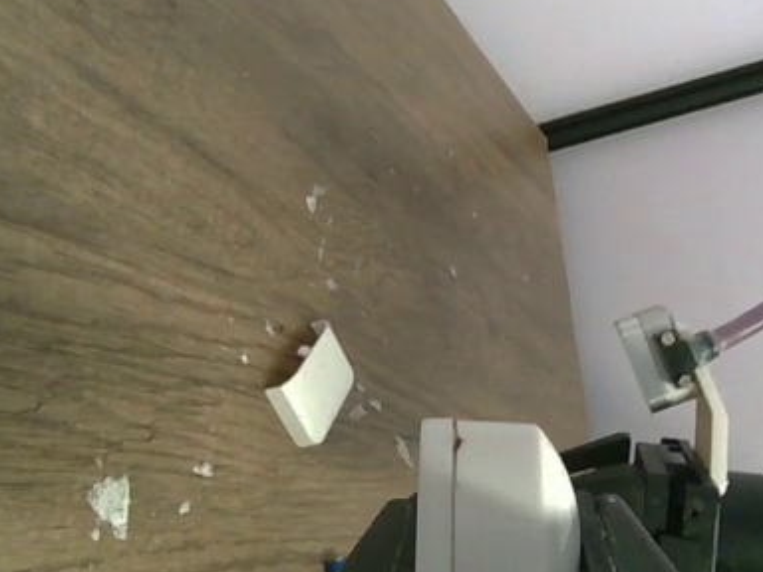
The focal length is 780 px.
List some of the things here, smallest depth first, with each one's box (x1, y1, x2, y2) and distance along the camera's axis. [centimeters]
1. white paint chip: [87, 475, 131, 540]; 24.6 cm
2. white plastic piece: [266, 322, 354, 447]; 34.4 cm

